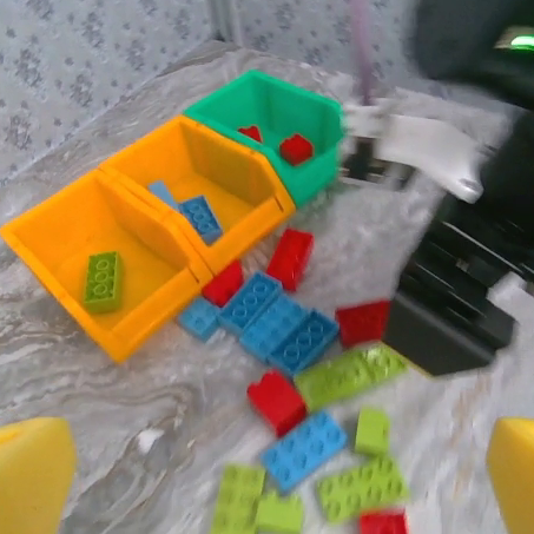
Which side of the small lime brick at (374, 423) needs a block so the green brick at (104, 272) can't slide sideways into it, right or left, from the camera's view?
left
Would the small lime brick at (374, 423) have to move leftward in the image to sit directly above or below the green brick at (104, 272)?
yes
If the gripper traveled in a straight line from the camera to each object, which trip would be shorter, the small lime brick at (374, 423) or the green light at (522, 43)?
the green light
Cropping away the half of the image without the green light at (522, 43), which half would be kept, right or left?
right
If the picture stays fixed, which way must the frame move to put the green light at (522, 43) in the centre, left or right?
right
